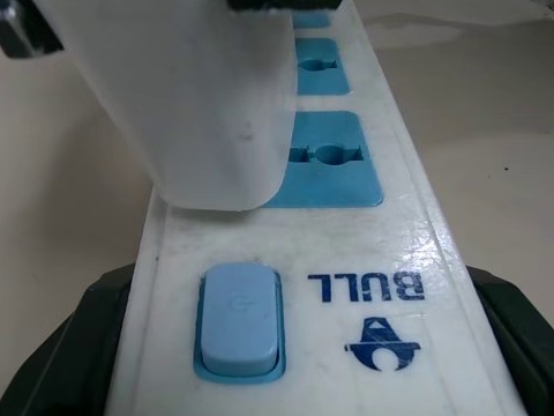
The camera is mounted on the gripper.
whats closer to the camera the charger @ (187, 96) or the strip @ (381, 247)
charger
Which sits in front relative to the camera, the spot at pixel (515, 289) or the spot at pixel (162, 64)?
spot at pixel (162, 64)
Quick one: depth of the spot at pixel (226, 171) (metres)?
0.063
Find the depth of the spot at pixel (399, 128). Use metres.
0.101
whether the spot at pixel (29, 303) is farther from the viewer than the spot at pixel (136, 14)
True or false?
true
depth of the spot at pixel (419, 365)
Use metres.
0.063
